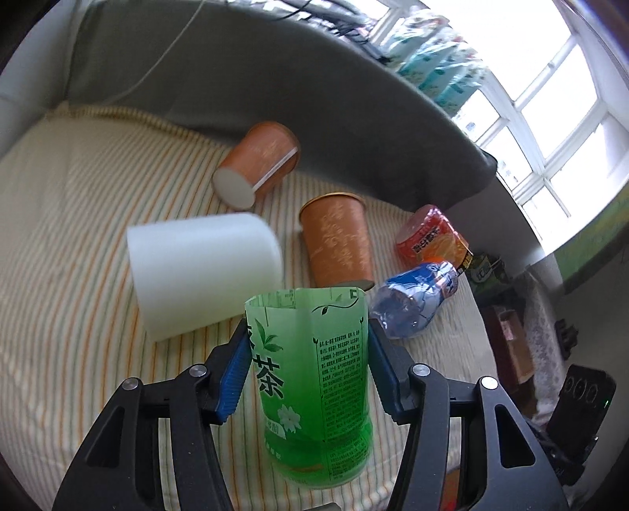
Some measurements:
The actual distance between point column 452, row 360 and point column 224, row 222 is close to 32.3 centimetres.
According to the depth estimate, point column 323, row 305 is 9.3 centimetres from the camera.
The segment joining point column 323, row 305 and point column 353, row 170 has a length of 36.1 centimetres.
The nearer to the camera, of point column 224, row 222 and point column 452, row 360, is point column 224, row 222.
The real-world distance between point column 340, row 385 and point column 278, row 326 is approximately 3.8 centimetres.
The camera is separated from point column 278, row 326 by 9.1 centimetres.
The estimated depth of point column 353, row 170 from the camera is 39.9 centimetres.
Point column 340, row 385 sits 9.4 centimetres from the camera.
